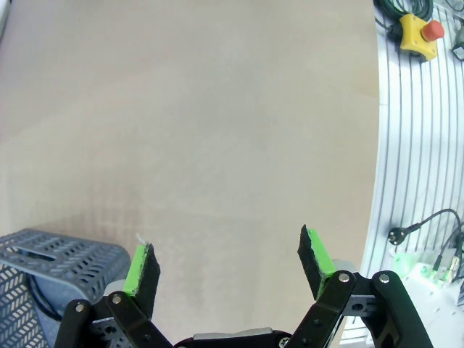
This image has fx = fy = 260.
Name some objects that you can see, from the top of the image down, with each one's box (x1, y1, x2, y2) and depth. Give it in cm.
yellow emergency stop button: [399, 14, 444, 61], 35.9 cm
black power plug: [388, 227, 411, 246], 42.4 cm
gray plastic basket: [0, 229, 130, 348], 21.4 cm

